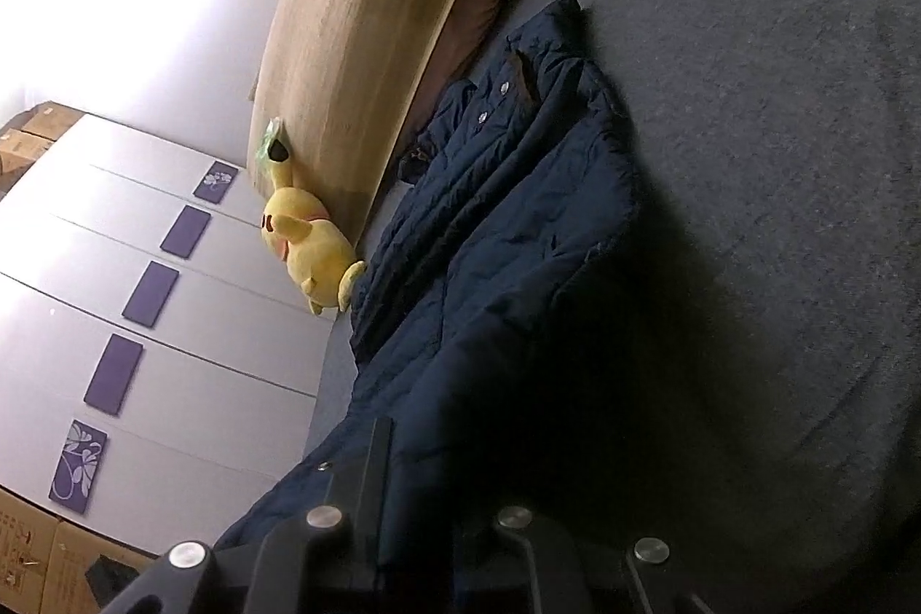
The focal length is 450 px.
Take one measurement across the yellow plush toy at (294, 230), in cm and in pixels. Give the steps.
True span ≈ 16.2 cm
Edge pixels: (269, 247), (326, 210)
Span in the image = √((326 − 269)² + (247 − 210)²) = 68 px
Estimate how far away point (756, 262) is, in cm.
15.9
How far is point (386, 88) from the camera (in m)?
0.835
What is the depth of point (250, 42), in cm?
189.1
